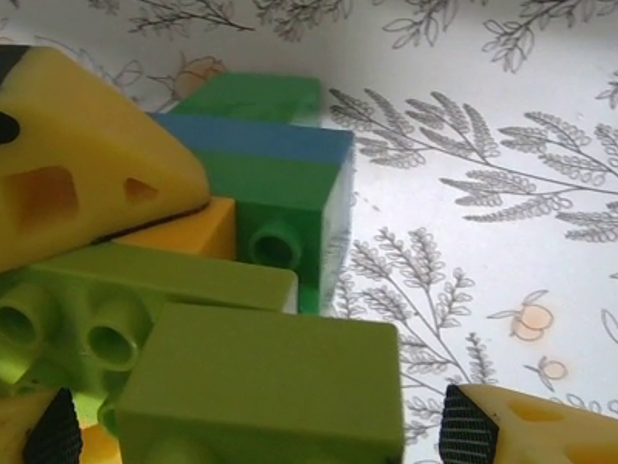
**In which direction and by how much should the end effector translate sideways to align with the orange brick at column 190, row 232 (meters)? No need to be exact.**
0.01 meters to the left.

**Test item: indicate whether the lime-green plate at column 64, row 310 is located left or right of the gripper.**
Left.

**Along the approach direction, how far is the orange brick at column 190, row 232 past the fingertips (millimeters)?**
16 millimeters.

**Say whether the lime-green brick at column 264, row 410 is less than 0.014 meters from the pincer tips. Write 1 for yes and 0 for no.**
0

